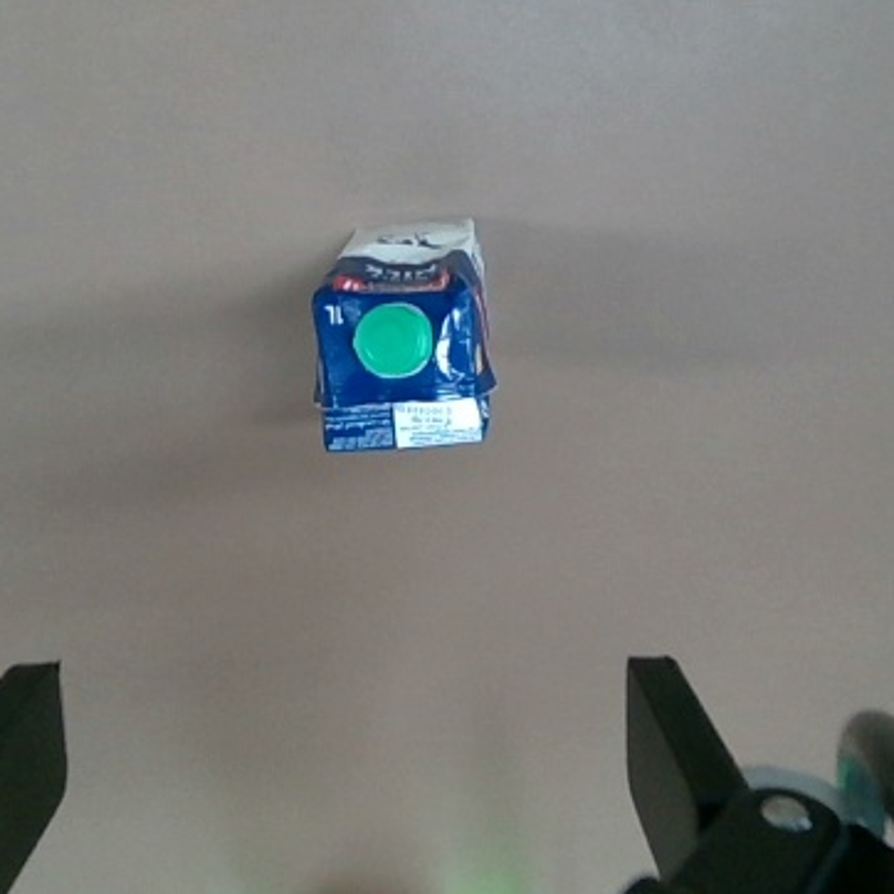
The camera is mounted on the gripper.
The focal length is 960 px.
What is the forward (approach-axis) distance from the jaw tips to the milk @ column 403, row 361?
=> That'd be 249 millimetres.
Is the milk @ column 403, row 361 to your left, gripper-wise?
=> No
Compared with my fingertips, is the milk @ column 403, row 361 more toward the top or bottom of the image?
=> The milk @ column 403, row 361 is nearer the top of the image than the fingertips.
